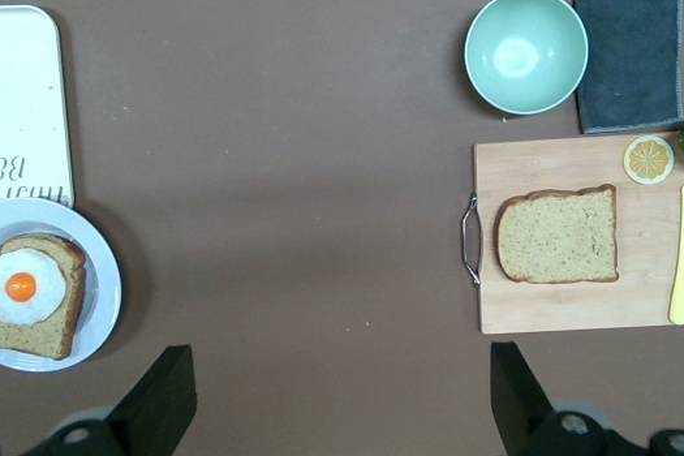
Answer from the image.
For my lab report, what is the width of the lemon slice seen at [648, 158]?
5.7 cm
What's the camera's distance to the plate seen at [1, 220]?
60.0 cm
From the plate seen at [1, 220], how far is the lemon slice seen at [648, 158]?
77.4 cm
